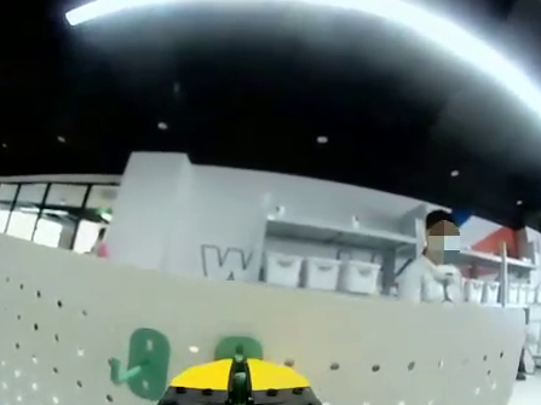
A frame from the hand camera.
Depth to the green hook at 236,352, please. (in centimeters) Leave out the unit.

11

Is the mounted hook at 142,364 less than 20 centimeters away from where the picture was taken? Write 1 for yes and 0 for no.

1

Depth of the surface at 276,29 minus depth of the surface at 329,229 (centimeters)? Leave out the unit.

-63

